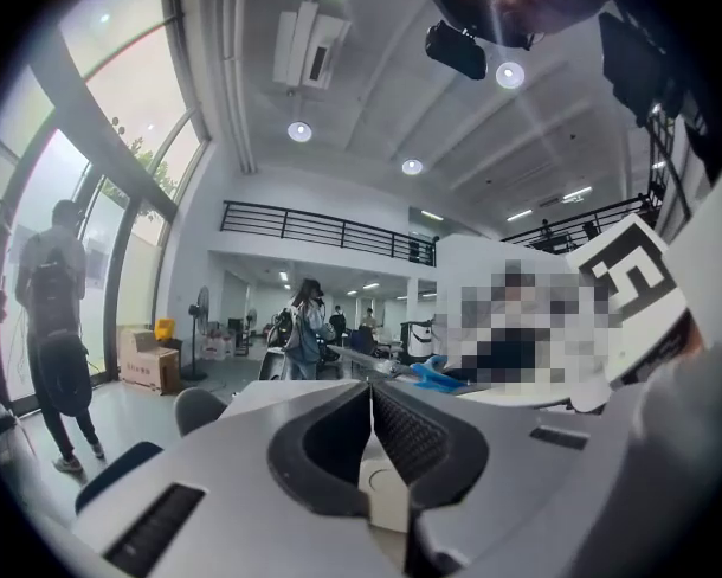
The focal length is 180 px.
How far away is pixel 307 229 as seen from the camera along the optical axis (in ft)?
13.511

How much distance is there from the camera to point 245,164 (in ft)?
11.402

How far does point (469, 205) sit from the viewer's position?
5.832m

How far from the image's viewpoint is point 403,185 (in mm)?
5049

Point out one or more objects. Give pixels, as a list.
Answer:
- blue handle (438, 378)

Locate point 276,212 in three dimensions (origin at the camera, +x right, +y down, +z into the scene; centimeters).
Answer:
(-205.6, -185.3, 391.2)

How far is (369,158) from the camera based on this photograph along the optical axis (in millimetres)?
4584

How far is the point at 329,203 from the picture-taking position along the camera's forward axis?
4368mm

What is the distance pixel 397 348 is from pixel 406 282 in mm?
2181

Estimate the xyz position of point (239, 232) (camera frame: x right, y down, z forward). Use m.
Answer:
(-2.705, -1.253, 3.451)

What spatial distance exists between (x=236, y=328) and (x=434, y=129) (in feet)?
24.444

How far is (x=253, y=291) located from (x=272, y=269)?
1.953 metres

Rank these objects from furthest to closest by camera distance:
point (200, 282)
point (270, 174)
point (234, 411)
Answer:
point (270, 174) > point (200, 282) > point (234, 411)

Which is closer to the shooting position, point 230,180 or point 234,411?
point 234,411

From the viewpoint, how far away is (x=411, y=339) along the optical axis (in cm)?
392.4

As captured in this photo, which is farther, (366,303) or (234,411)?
(366,303)

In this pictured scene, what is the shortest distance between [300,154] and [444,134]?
3.901 meters

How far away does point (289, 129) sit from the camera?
288.5 cm
